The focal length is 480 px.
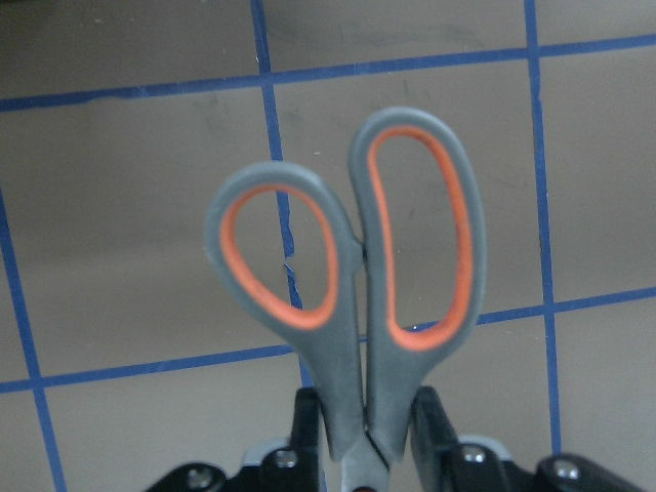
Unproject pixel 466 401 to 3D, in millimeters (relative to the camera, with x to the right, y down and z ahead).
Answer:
(134, 150, 463)

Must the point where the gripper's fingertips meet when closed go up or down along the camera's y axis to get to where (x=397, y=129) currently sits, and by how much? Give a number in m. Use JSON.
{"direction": "up", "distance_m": 0.093}

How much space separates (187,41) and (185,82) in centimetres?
3.3

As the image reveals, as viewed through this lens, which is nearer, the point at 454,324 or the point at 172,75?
the point at 454,324

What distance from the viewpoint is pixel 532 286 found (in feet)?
1.486

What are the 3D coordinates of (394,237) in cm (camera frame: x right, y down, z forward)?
(5.9, -0.9, 43.5)

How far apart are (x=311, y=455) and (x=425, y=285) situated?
0.341 m

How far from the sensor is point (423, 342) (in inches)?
5.58

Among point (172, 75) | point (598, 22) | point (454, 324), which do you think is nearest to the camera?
point (454, 324)

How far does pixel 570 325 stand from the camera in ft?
1.516

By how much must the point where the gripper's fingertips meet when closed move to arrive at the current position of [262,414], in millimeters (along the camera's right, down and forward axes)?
(-74, 99, 285)

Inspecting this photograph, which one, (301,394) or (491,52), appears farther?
(491,52)

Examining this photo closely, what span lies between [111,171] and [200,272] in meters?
0.113

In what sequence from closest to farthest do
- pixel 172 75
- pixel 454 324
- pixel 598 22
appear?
pixel 454 324 → pixel 172 75 → pixel 598 22

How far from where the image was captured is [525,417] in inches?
18.54

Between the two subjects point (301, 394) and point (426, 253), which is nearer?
point (301, 394)

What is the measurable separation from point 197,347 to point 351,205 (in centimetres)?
19.0

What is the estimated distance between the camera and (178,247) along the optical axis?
418 millimetres

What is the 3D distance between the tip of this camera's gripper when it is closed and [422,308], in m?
0.295

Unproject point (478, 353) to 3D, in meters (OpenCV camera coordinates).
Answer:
(0.143, 0.101, 0.457)

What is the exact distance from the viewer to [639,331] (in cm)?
46.9

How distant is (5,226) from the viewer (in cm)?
40.2

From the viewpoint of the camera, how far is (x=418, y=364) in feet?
0.464

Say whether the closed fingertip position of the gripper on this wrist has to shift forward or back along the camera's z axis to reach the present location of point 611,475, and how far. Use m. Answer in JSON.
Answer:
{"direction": "back", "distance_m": 0.057}

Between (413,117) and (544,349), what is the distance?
38.9cm

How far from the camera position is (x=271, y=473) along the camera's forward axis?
0.355ft

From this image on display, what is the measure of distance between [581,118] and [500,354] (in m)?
0.232
